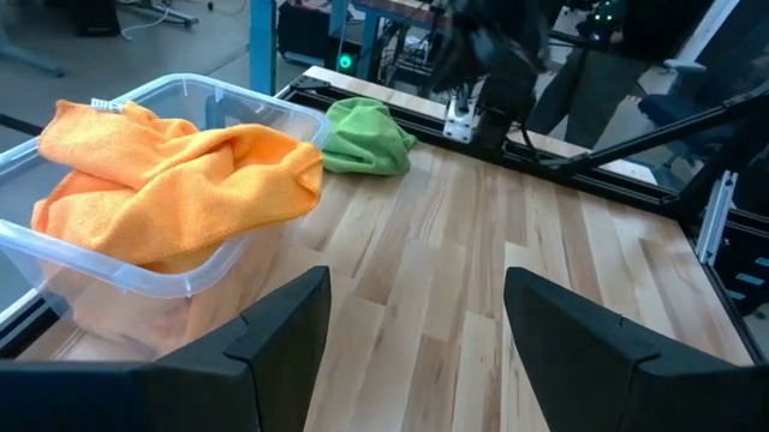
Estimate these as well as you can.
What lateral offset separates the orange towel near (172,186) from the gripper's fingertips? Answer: Left 15.6 centimetres.
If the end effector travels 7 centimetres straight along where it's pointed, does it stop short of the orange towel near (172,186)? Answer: Yep.
